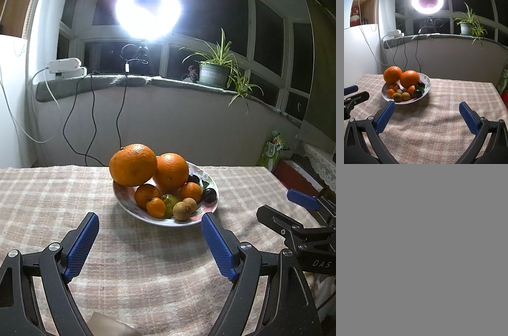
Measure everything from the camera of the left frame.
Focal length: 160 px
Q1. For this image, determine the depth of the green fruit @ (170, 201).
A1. approx. 22.8 cm

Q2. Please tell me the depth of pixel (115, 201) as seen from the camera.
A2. approx. 25.4 cm

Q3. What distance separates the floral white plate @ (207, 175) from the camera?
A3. approx. 30.4 cm

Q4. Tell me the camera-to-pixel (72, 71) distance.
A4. approx. 42.6 cm

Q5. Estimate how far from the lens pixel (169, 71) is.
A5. approx. 115.7 cm

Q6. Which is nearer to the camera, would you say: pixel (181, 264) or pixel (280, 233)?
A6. pixel (280, 233)

